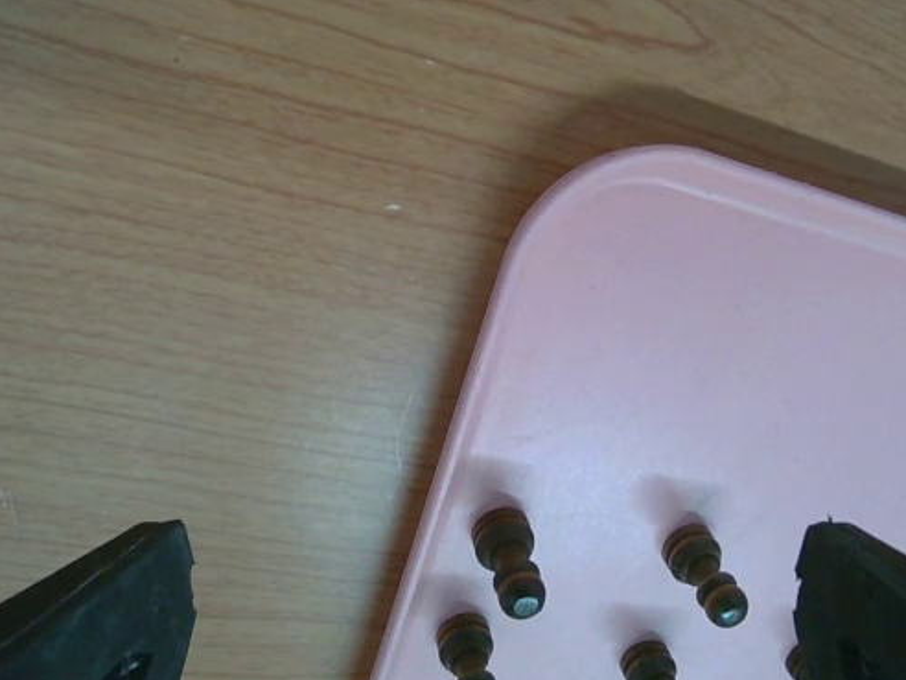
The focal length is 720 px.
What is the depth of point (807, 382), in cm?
19.3
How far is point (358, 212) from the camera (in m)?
0.156
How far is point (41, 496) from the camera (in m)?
0.164
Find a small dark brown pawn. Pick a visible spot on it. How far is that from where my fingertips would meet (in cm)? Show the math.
Where the fingertips would meet: pixel (495, 567), depth ~ 9.5 cm
Small dark brown pawn: pixel (691, 551), depth ~ 19.7 cm
Ahead = object depth - fingertip depth = 19.7 - 9.5 = 10.2 cm
Right of the fingertips ~ 5.4 cm
Down from the fingertips ~ 3.3 cm
Total distance = sqrt(ahead**2 + right**2 + down**2) = sqrt(10.2**2 + 5.4**2 + 3.3**2) = 12.0 cm
